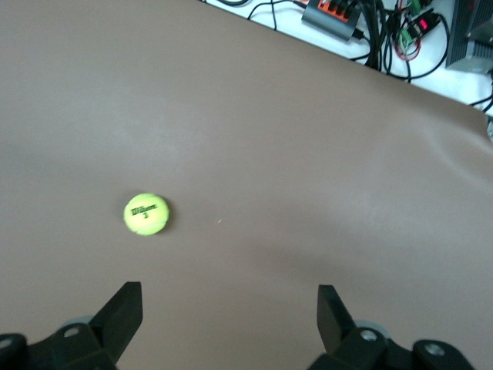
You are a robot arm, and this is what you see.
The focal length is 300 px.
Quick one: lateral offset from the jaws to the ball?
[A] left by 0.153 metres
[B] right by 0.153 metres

A

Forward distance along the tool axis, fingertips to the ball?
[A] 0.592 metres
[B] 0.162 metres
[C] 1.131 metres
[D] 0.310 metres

D

